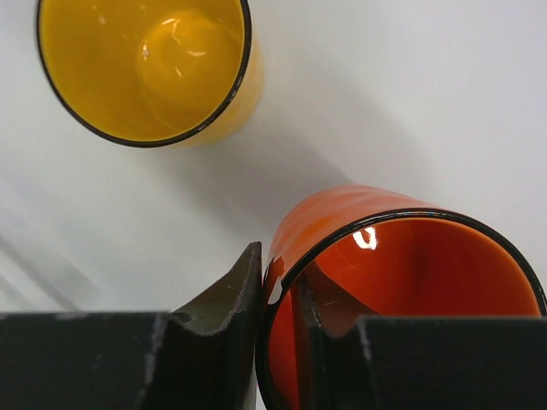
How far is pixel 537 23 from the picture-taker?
0.208 meters

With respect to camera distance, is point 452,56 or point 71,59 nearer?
point 71,59

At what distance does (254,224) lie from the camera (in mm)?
237

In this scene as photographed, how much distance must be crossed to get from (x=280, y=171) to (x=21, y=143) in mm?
174

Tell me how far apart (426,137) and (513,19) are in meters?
0.083

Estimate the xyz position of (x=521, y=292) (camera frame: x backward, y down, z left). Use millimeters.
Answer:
(-110, 28, -79)

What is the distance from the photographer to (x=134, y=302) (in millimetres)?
252

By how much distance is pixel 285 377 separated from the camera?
0.394 feet

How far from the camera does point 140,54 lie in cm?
21.6

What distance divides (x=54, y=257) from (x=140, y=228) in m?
0.068

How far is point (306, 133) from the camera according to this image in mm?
226

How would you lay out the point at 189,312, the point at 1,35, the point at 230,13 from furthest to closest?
the point at 1,35, the point at 230,13, the point at 189,312

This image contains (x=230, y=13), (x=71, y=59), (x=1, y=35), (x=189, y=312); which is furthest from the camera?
(x=1, y=35)

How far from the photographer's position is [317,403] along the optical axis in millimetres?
59

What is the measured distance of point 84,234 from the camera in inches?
9.71

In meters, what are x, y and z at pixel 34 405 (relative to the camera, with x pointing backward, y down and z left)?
(-0.030, 0.017, 0.020)

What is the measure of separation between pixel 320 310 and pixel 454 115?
0.188 m

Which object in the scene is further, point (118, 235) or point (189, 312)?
point (118, 235)

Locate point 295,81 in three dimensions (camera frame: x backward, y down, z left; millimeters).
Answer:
(-222, -76, -14)

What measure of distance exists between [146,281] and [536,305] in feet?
0.728

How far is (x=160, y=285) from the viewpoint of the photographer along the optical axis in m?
0.248

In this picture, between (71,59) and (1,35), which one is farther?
(1,35)
